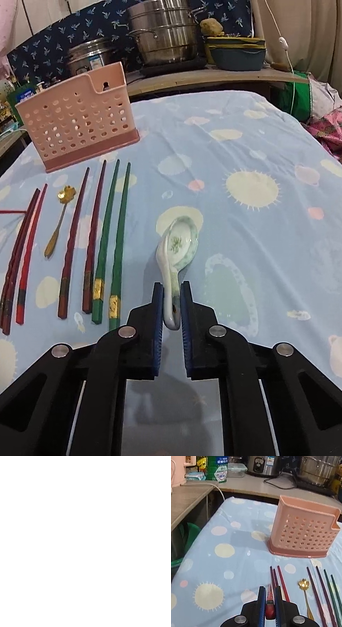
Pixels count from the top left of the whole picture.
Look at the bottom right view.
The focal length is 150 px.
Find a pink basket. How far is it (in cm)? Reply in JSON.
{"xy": [303, 534], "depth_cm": 37.1}
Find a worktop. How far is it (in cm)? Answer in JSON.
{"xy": [230, 568], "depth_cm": 34.2}
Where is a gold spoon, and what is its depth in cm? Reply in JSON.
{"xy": [305, 593], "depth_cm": 33.3}
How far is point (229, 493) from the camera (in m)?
0.711
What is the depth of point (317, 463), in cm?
77.0
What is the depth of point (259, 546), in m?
0.417
